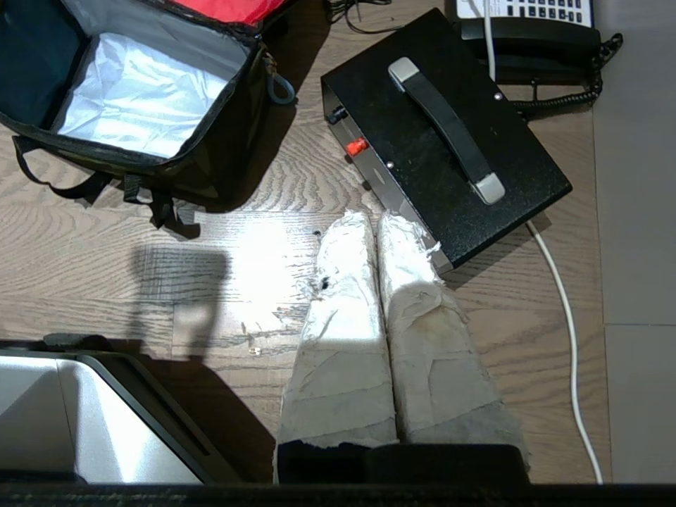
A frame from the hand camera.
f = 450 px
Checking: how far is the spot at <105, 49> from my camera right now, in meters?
In camera coordinates, the spot at <105, 49> has a depth of 0.69 meters.
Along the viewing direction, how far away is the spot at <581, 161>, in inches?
The depth of the spot at <581, 161> is 26 inches.
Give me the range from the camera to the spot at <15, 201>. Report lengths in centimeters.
The distance from the camera to the spot at <15, 201> is 66 centimeters.
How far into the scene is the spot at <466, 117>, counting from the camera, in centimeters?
Seen from the camera, the spot at <466, 117> lies at a depth of 53 centimeters.
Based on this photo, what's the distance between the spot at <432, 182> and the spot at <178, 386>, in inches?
Between the spot at <432, 182> and the spot at <178, 386>, the distance is 17 inches.
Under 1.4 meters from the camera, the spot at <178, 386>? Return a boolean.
True
